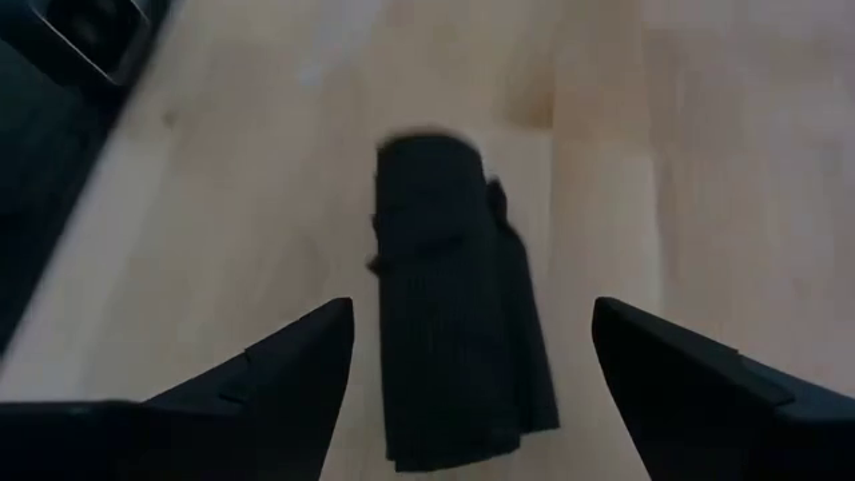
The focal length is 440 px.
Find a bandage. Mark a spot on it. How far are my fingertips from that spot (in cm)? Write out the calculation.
Where the fingertips would meet: pixel (472, 317), depth ≈ 10.9 cm
Bandage: pixel (454, 294), depth ≈ 12.9 cm
Forward = object depth - fingertip depth = 12.9 - 10.9 = 2.0 cm
Right of the fingertips ≈ -0.3 cm
Down from the fingertips ≈ -0.3 cm
Total distance = sqrt(forward^2 + right^2 + down^2) = sqrt(2.0^2 + (-0.3)^2 + (-0.3)^2) = 2.0 cm
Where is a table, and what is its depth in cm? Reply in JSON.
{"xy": [695, 161], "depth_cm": 18.2}
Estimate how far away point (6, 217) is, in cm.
18.5
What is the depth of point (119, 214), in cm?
18.5
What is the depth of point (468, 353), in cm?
12.2
